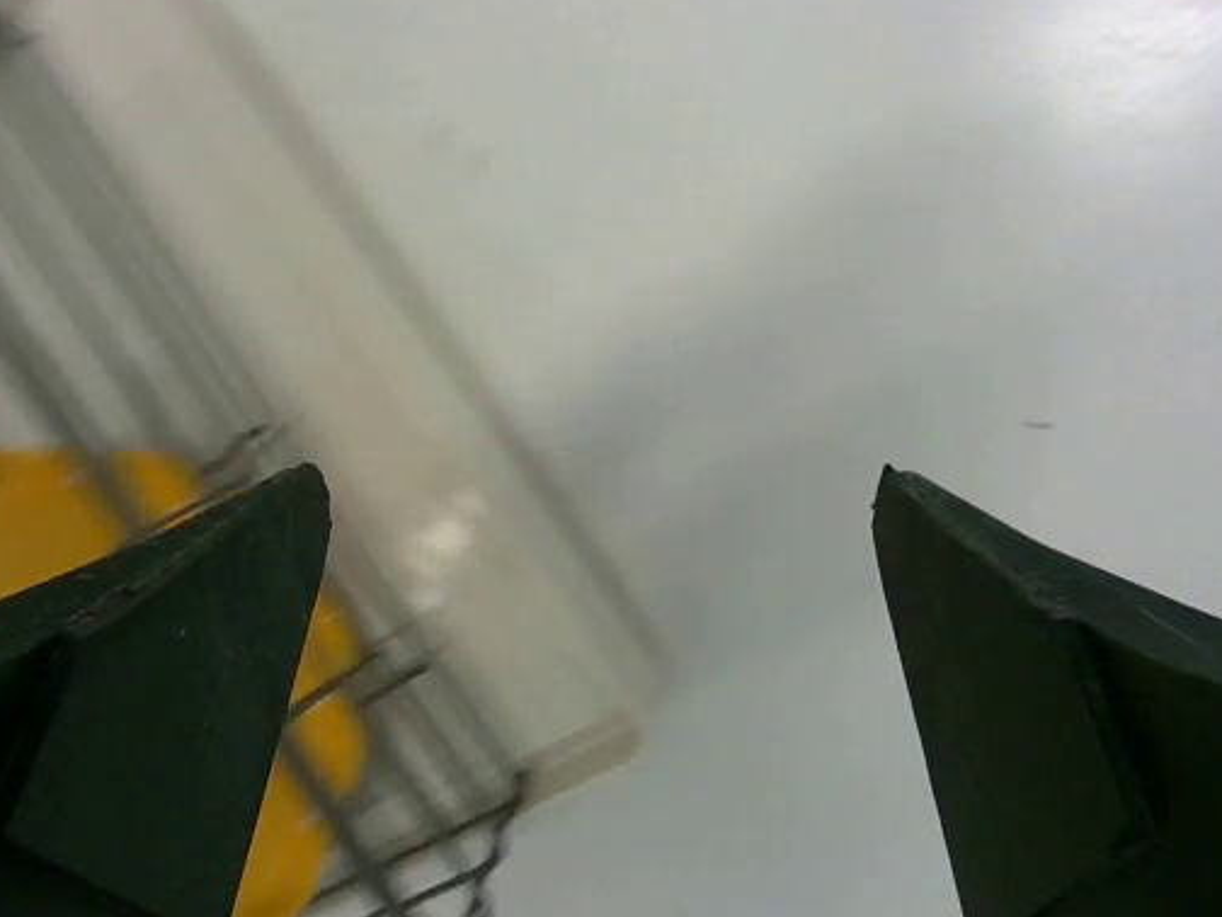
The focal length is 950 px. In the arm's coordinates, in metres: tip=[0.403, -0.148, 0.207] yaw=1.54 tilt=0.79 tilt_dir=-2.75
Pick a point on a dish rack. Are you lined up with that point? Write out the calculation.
Dish rack: at (30, 314)
Spot straight below the gripper: (831, 343)
Error right in the image ≈ -0.333 m
Error up in the image ≈ 0.006 m
Image right, in the arm's axes = (cos(yaw), sin(yaw)) = (cos(1.54), sin(1.54)) = (0.031, 1.000)
Image up, in the arm's axes = (-sin(yaw), cos(yaw)) = (-1.000, 0.031)
Move = error right × image right + error up × image up = -0.333 × (0.031, 1.000) + 0.006 × (-1.000, 0.031) = (-0.016, -0.333) m
Goal = tip + move = (0.403, -0.148) + (-0.016, -0.333) = (0.387, -0.481) m
Distance to move = √((-0.016)² + (-0.333)²) = 0.333 m
Lined up (within 0.02 m)? 0.333 ≥ 0.02, so no
